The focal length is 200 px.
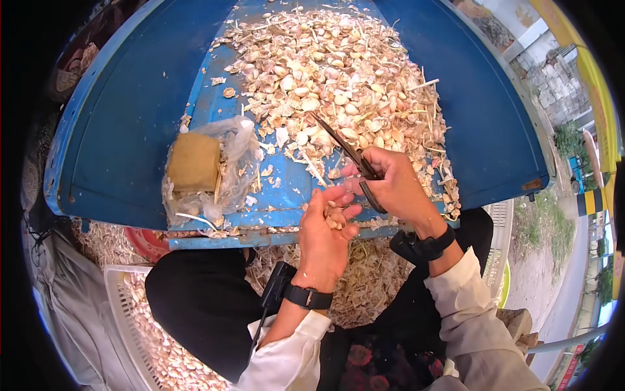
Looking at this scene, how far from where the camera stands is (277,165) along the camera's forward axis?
33.6cm

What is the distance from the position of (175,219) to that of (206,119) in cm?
20.9

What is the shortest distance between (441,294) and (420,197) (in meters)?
0.16

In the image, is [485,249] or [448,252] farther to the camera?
[485,249]

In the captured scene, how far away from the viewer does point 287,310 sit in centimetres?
21.4

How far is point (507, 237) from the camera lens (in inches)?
22.63

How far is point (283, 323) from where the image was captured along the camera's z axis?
209 millimetres

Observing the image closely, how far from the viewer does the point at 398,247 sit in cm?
29.6

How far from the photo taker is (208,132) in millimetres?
299

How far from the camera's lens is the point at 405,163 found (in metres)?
0.23

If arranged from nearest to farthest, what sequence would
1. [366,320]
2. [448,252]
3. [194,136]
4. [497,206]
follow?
[448,252] < [194,136] < [366,320] < [497,206]

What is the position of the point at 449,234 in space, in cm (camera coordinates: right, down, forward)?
(16.8, 3.8, 23.3)

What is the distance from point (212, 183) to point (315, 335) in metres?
0.26

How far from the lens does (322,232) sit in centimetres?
22.9

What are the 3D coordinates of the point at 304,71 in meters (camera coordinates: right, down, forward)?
(-0.045, -0.292, 0.360)

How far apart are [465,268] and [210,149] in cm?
42.5

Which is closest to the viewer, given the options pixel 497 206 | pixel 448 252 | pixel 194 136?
pixel 448 252

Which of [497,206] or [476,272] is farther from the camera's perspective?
[497,206]

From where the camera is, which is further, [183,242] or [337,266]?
[183,242]

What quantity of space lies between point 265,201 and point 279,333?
20.4 cm

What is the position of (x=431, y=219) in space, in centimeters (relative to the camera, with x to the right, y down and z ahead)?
(13.4, 1.7, 22.7)

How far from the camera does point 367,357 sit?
0.919ft

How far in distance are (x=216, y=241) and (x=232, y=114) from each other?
0.25m
